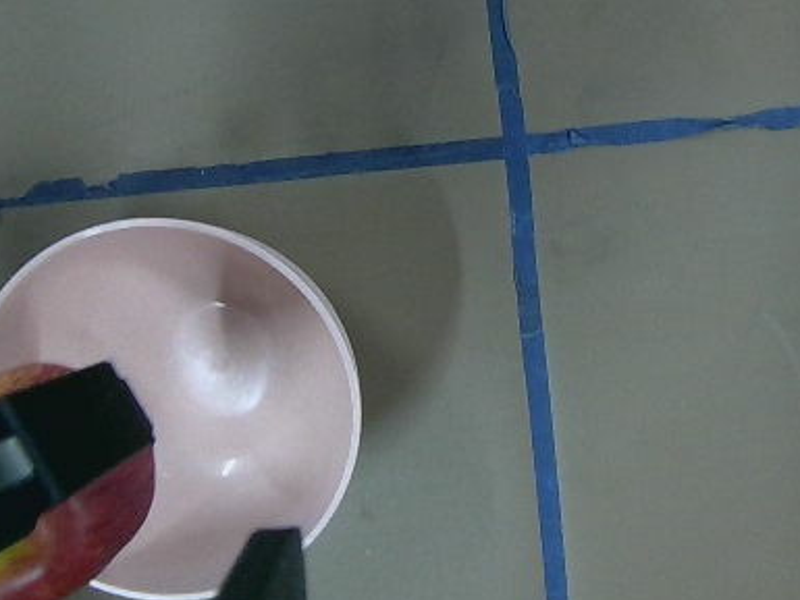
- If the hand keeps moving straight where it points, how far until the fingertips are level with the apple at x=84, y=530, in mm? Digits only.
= 95
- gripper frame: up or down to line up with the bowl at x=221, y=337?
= down
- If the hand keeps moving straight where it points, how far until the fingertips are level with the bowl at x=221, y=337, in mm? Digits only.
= 266
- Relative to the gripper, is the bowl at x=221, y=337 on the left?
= yes
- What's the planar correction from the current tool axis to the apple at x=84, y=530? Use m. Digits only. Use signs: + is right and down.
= [-0.129, 0.040]
